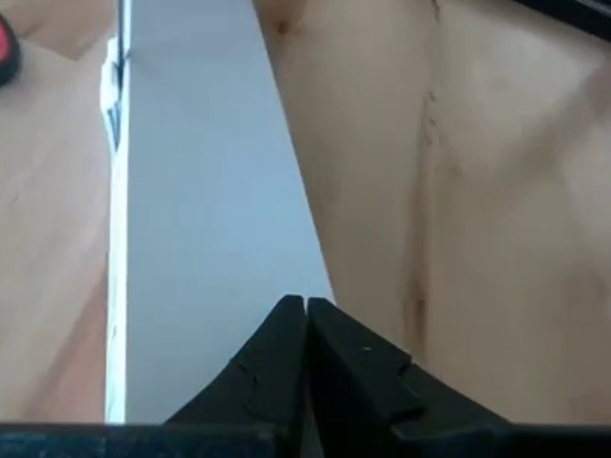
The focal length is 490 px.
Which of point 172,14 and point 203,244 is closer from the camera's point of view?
point 203,244

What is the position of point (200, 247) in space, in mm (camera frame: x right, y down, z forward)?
(-27, 5, 124)

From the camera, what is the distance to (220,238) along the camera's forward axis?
5.02 inches

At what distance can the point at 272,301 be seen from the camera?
12.1 cm

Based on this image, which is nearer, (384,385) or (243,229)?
(384,385)

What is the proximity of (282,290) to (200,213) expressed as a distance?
3.1 cm

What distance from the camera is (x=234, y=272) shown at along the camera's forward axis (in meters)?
0.12

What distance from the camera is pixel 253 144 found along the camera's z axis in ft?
0.50

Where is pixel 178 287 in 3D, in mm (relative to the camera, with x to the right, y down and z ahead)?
(-31, 14, 116)

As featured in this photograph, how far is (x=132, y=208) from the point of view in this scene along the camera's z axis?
12.4 cm

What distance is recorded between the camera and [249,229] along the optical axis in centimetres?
13.2

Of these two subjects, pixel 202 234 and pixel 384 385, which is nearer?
pixel 384 385

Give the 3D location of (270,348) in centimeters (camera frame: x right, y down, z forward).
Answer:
(-0.6, 1.9, 7.9)

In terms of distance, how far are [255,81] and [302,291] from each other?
0.09 m

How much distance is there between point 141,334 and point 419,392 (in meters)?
0.07

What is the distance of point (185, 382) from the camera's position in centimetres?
10.3

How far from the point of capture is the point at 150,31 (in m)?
0.17

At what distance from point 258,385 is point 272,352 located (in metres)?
0.01

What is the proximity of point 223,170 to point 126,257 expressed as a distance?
41 mm

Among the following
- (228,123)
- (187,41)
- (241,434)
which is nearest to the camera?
(241,434)

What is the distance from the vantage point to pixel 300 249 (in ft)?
0.43

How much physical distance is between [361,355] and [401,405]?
1.5 cm

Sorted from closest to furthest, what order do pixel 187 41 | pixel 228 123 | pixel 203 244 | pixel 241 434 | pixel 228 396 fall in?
pixel 241 434, pixel 228 396, pixel 203 244, pixel 228 123, pixel 187 41
